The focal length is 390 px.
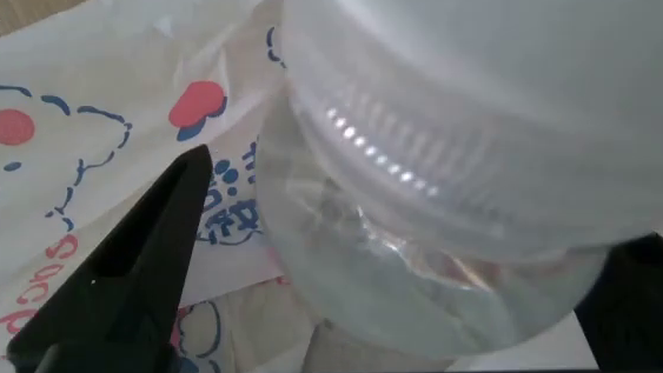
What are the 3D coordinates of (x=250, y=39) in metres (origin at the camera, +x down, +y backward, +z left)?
(-0.061, -0.157, 0.034)

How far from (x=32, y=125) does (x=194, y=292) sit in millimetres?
116

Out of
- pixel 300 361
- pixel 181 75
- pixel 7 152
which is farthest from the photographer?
pixel 300 361

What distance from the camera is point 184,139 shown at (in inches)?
6.60

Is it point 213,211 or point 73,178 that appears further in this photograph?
point 213,211

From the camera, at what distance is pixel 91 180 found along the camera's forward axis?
14.6cm

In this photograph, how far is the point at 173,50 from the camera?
0.140 metres

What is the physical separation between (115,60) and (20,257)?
77 millimetres

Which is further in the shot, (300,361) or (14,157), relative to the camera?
(300,361)

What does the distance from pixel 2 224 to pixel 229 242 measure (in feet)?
0.330

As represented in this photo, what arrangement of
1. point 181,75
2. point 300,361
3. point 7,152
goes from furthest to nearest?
point 300,361, point 181,75, point 7,152

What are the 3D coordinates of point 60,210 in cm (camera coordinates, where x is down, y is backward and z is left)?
(0.9, -14.1, 10.0)

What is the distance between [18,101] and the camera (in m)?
0.111

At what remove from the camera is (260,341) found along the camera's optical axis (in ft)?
0.662

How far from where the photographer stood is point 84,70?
122 mm

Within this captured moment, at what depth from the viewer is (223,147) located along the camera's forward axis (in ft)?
0.617

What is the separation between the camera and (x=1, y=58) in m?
0.105

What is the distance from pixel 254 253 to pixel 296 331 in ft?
0.153

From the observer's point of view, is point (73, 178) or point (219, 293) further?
point (219, 293)

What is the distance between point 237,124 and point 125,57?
0.059 m

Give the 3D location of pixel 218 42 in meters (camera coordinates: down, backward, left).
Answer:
(-0.057, -0.150, 0.045)

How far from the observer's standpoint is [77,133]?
13.3 centimetres

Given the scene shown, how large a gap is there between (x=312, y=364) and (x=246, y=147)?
0.380 ft
